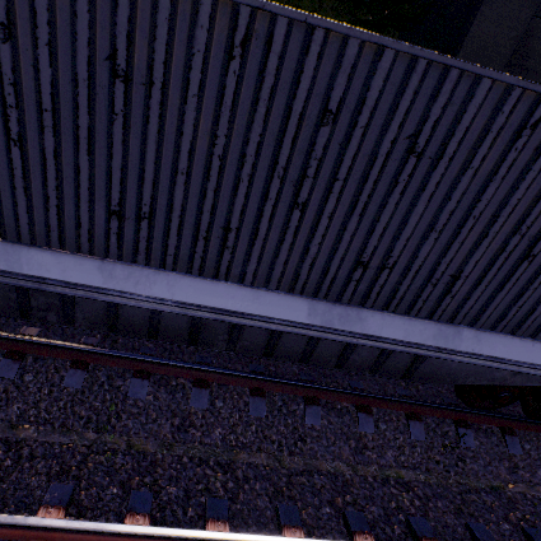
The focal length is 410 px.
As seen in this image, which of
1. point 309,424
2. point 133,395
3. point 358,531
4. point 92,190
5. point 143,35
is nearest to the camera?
point 143,35

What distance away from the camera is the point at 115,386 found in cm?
486

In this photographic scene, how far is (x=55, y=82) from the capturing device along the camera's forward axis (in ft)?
10.7

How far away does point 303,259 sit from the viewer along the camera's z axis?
4.27 m

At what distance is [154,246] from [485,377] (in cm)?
444

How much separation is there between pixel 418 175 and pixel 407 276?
1.10 meters

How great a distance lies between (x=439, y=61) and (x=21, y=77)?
127 inches

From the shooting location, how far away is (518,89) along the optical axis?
3568mm

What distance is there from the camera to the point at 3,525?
10.0 feet

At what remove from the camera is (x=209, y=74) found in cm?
335

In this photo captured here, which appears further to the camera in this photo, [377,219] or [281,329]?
[281,329]

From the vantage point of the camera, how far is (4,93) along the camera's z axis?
3265mm

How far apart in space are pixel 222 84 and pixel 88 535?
396 centimetres

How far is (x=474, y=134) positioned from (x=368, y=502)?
3.99 m

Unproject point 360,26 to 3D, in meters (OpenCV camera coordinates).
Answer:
(1.82, -4.97, 9.16)

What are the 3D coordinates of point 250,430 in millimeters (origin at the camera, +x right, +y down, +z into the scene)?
(-264, 2032, 4925)

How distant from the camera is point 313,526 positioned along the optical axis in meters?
4.08

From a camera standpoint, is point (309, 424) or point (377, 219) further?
point (309, 424)

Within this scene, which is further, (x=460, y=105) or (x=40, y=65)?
(x=460, y=105)

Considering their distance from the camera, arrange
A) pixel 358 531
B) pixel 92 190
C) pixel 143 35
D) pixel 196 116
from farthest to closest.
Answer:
pixel 358 531 → pixel 92 190 → pixel 196 116 → pixel 143 35

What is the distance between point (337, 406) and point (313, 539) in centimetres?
208

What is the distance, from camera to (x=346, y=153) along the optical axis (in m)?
3.73

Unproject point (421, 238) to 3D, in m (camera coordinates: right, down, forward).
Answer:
(1.51, -0.29, 4.26)
